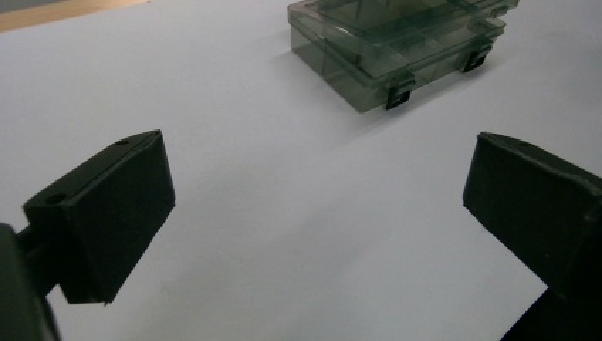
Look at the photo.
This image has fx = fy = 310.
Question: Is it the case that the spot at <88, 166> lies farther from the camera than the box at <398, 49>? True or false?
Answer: false

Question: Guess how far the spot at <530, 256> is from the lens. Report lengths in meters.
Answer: 0.07

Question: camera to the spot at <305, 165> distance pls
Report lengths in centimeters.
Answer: 25

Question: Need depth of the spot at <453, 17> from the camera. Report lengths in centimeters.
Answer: 31

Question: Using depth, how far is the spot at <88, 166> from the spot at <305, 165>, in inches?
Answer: 7

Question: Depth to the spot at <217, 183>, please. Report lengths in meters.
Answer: 0.24

